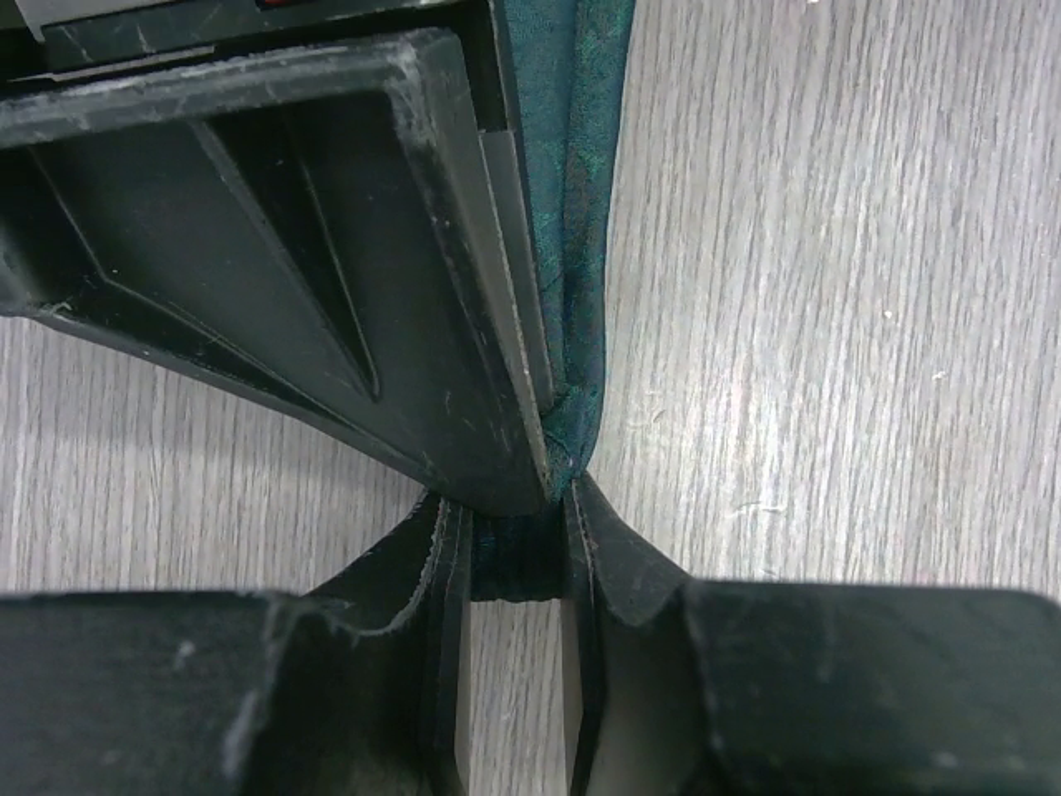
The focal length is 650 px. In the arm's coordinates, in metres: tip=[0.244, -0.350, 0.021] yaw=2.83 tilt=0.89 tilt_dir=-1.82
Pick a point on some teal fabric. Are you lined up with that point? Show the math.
Teal fabric: at (569, 42)
Where the gripper would land, going straight down: (520, 478)
Offset right in the image ≈ 0.012 m
Offset up in the image ≈ 0.099 m
Image right, in the arm's axes = (cos(yaw), sin(yaw)) = (cos(2.83), sin(2.83)) = (-0.952, 0.307)
Image up, in the arm's axes = (-sin(yaw), cos(yaw)) = (-0.307, -0.952)
Move = offset right × image right + offset up × image up = 0.012 × (-0.952, 0.307) + 0.099 × (-0.307, -0.952) = (-0.042, -0.091) m
Target = tip + move = (0.244, -0.350) + (-0.042, -0.091) = (0.202, -0.441) m
Distance to move = √((-0.042)² + (-0.091)²) = 0.100 m
Lined up (within 0.02 m)? 0.100 ≥ 0.02, so no
